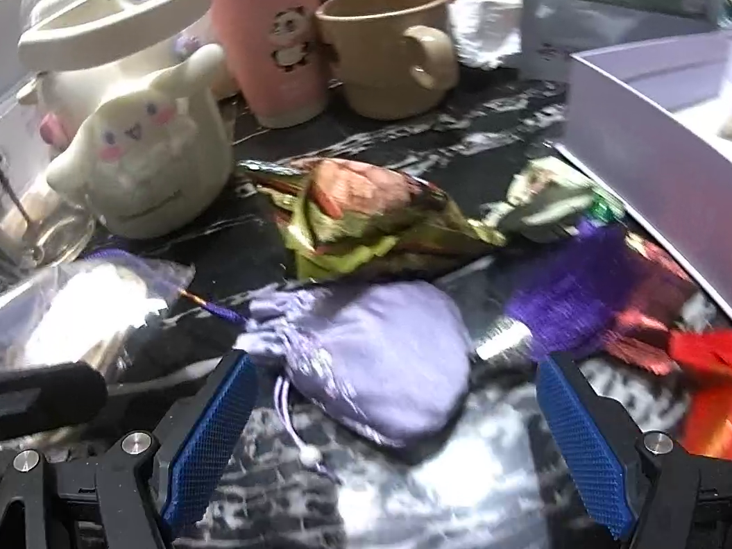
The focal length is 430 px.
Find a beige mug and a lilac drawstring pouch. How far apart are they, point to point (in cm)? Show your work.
Beige mug: at (396, 64), depth ≈ 23.6 cm
Lilac drawstring pouch: at (380, 356), depth ≈ 13.0 cm
Difference in the image plane ≈ 13.8 cm
Depth difference = 23.6 − 13.0 = 10.6 cm
Straight-line distance = √(difference in the image plane² + depth difference²) = √(13.8² + 10.6²) = 17.4 cm
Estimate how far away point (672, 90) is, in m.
0.224
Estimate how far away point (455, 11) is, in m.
0.265
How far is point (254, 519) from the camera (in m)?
0.115
